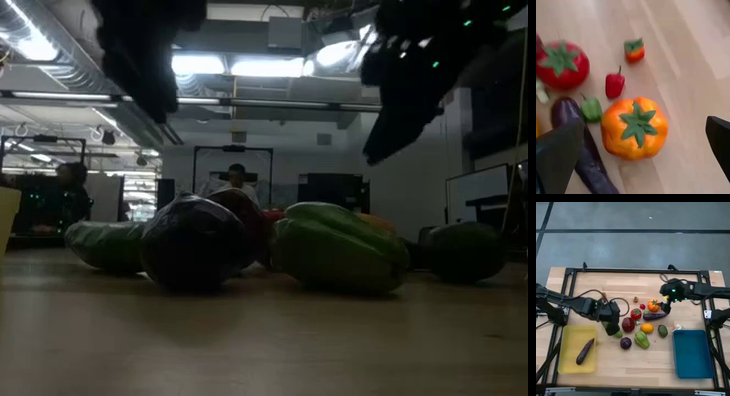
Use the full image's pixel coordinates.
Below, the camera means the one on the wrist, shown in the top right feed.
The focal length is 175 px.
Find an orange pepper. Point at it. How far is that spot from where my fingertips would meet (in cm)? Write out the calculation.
Where the fingertips would meet: at (641, 127), depth ≈ 10.9 cm
Orange pepper: at (634, 128), depth ≈ 19.2 cm
Ahead = object depth - fingertip depth = 19.2 - 10.9 = 8.3 cm
Right of the fingertips ≈ 0.0 cm
Down from the fingertips ≈ 1.5 cm
Total distance = √(ahead² + right² + down²) = √(8.3² + 0.0² + 1.5²) = 8.4 cm
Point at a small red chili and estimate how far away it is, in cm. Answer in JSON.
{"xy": [614, 85], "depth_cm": 24.7}
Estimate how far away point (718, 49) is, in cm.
29.2
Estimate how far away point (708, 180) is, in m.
0.23
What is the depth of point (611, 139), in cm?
19.3
